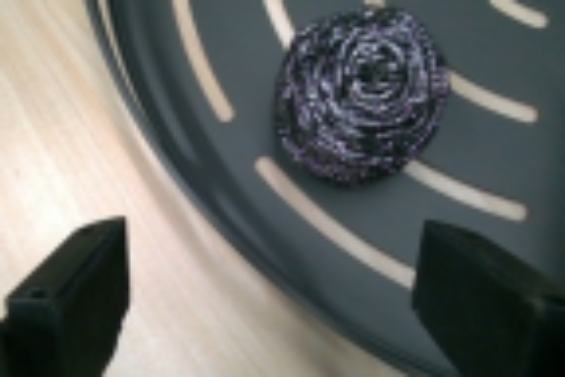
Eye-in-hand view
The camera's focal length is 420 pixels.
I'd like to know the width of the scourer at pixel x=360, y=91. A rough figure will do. Maybe 6 centimetres.
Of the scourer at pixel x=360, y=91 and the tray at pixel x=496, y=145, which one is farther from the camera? The tray, I'd say.
